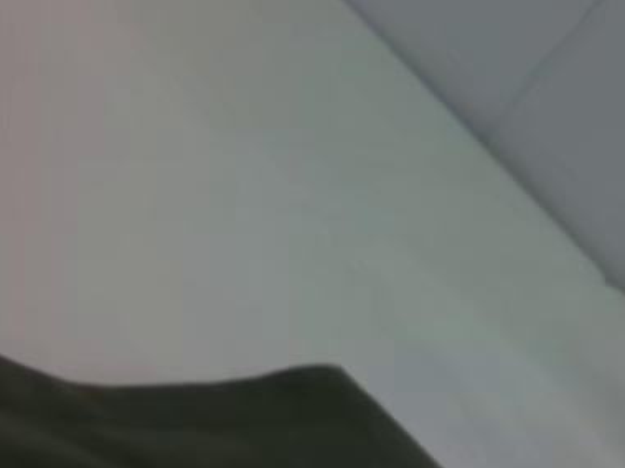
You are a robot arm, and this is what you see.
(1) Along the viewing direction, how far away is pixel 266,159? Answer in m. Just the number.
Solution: 0.545
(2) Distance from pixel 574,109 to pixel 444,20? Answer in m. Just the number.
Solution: 0.177
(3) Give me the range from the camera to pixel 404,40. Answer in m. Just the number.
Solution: 1.026
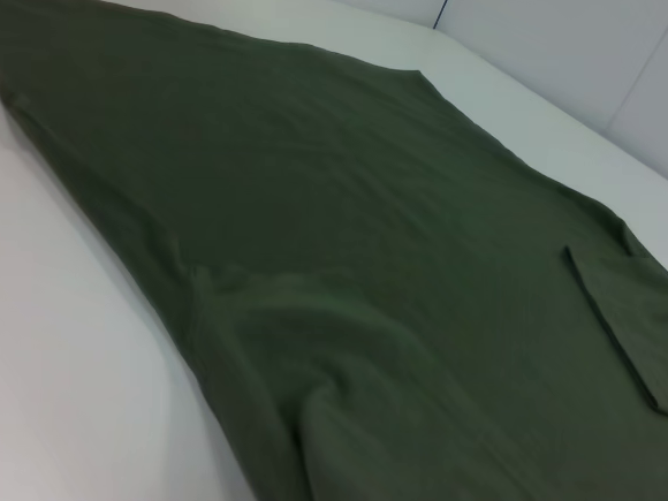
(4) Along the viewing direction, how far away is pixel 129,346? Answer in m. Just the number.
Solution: 0.285
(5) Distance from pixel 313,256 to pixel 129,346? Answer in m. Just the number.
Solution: 0.141
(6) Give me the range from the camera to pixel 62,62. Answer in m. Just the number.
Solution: 0.500
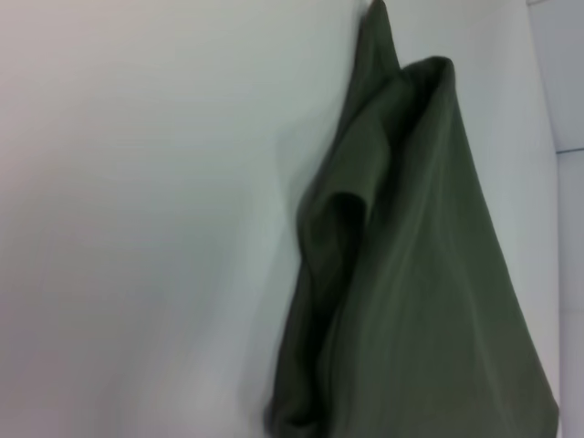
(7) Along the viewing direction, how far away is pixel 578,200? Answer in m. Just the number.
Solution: 1.160
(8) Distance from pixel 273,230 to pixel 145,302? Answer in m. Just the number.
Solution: 0.068
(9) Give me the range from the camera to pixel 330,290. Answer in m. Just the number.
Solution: 0.218
